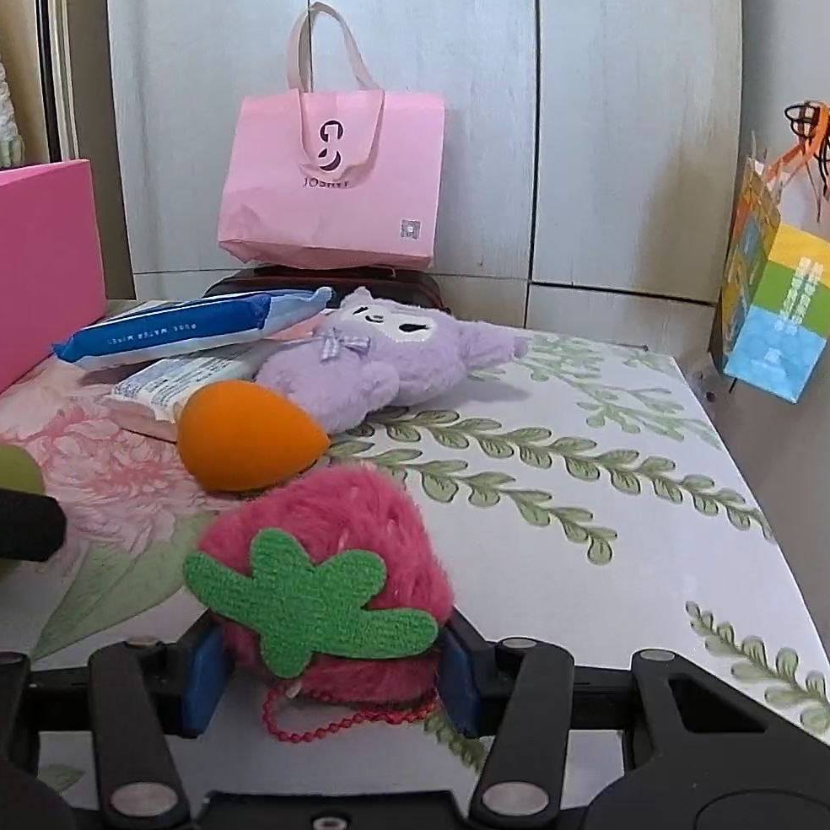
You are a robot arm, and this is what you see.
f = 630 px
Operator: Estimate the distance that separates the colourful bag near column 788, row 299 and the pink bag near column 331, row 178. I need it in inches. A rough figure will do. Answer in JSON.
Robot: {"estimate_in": 24}
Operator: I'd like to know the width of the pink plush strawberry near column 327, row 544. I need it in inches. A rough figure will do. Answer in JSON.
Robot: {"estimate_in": 2}
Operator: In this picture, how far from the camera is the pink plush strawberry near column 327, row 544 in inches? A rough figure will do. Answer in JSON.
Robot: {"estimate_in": 5}
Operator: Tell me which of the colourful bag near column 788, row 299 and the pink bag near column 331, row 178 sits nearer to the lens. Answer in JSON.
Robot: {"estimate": "colourful bag"}
